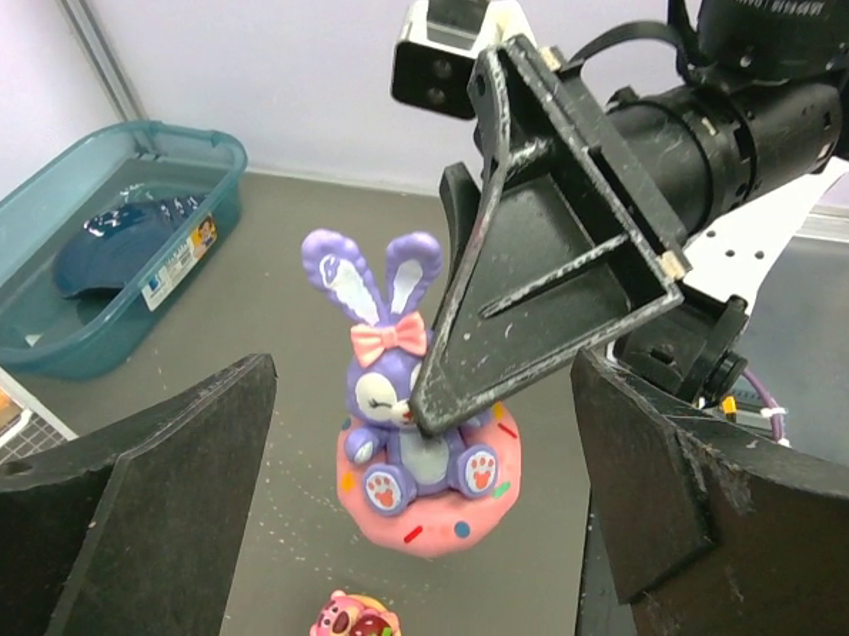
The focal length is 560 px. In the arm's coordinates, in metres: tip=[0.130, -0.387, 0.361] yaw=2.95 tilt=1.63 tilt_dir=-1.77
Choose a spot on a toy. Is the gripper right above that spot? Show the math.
Toy: at (461, 475)
Where the gripper would land: (423, 385)
Gap right in the image: about 0.009 m
Gap up in the image: about -0.017 m
Image right, in the arm's axes = (cos(yaw), sin(yaw)) = (cos(2.95), sin(2.95)) = (-0.982, 0.190)
Image up, in the arm's axes = (-sin(yaw), cos(yaw)) = (-0.190, -0.982)
Move = gap right * image right + gap up * image up = 0.009 * (-0.982, 0.190) + (-0.017) * (-0.190, -0.982) = (-0.006, 0.018) m
New position = tip + move = (0.130, -0.387) + (-0.006, 0.018) = (0.124, -0.369) m
Length of the move = sqrt((-0.006)^2 + 0.018^2) = 0.019 m
Lined up (within 0.02 m)? 0.019 < 0.02, so yes
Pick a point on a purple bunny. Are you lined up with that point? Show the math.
Purple bunny: at (391, 337)
Where the gripper would land: (423, 385)
Gap right in the image: about -0.009 m
Gap up in the image: about 0.013 m
Image right, in the arm's axes = (cos(yaw), sin(yaw)) = (cos(2.95), sin(2.95)) = (-0.982, 0.190)
Image up, in the arm's axes = (-sin(yaw), cos(yaw)) = (-0.190, -0.982)
Move = gap right * image right + gap up * image up = -0.009 * (-0.982, 0.190) + 0.013 * (-0.190, -0.982) = (0.006, -0.014) m
New position = tip + move = (0.130, -0.387) + (0.006, -0.014) = (0.136, -0.401) m
Length of the move = sqrt(0.006^2 + (-0.014)^2) = 0.015 m
Lined up (within 0.02 m)? 0.015 < 0.02, so yes
